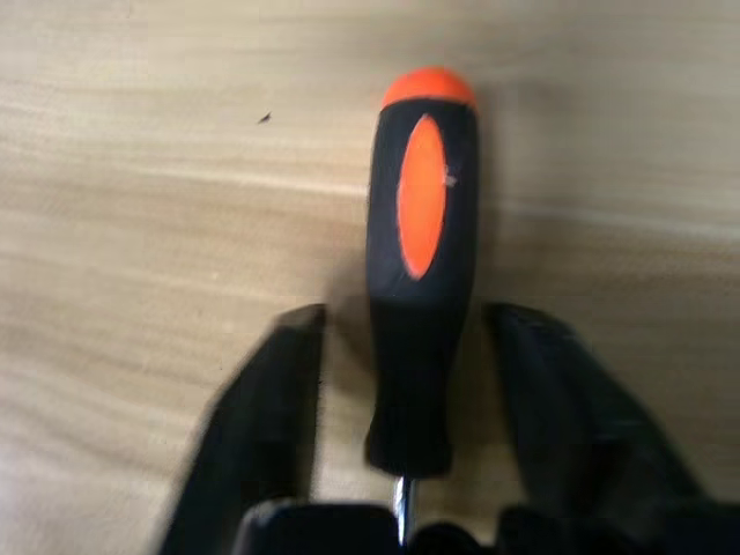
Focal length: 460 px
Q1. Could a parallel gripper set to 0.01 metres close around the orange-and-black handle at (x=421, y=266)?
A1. nope

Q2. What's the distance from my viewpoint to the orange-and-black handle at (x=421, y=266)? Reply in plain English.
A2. The distance from the camera to the orange-and-black handle at (x=421, y=266) is 96 millimetres.

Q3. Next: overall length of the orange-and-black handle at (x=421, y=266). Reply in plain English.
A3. The object referred to as the orange-and-black handle at (x=421, y=266) is roughly 90 millimetres long.

